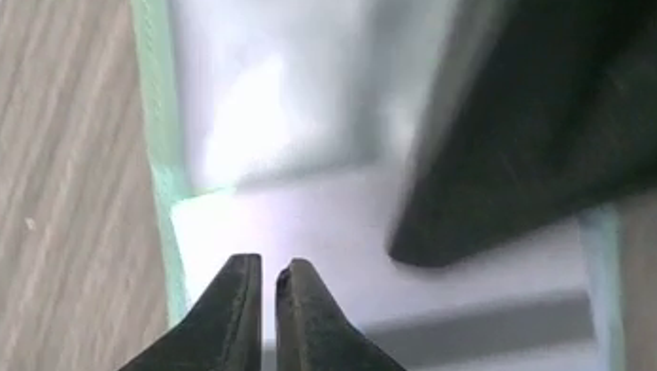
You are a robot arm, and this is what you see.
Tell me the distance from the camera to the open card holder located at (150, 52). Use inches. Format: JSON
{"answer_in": 7.4}
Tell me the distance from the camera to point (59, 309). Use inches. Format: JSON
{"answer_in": 7.7}
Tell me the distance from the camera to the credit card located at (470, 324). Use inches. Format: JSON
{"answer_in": 7.6}
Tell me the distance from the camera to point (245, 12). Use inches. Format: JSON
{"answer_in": 7.3}
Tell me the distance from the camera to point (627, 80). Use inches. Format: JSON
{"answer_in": 5.5}
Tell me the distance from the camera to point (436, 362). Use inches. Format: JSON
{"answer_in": 7.7}
